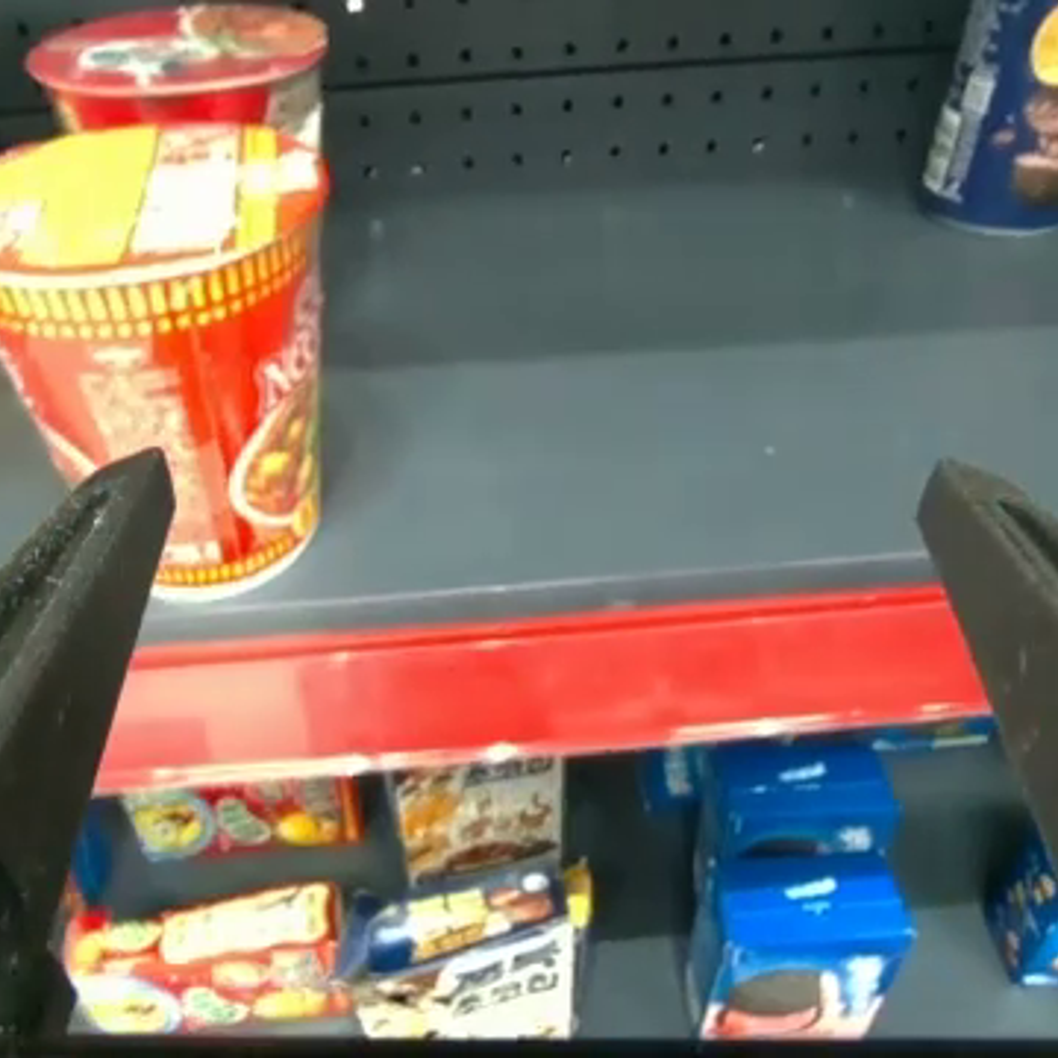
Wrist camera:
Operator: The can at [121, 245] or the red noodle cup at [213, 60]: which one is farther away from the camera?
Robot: The red noodle cup.
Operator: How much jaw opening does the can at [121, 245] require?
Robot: 3.2 inches.
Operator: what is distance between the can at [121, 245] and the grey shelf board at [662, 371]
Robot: 7.8 inches.
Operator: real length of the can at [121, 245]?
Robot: 4.6 inches.
